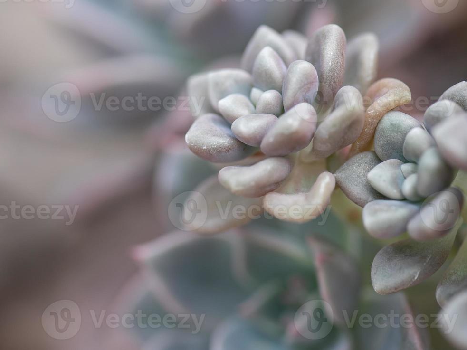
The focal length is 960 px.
Would you mind estimating how wide the fleshy succulent leaf at (409, 263) is (centimeters)?
Maybe 0.6 cm.

From where this photo was taken, how far away is the fleshy succulent leaf at (409, 263) (centimeters)?
That's 12.4 cm.

wondering how long the succulent rosette at (286, 123) is
Use centimeters.
3.4 cm end to end.

Longest visible extent of the fleshy succulent leaf at (409, 263) (centimeters)?
1.2 cm, roughly.

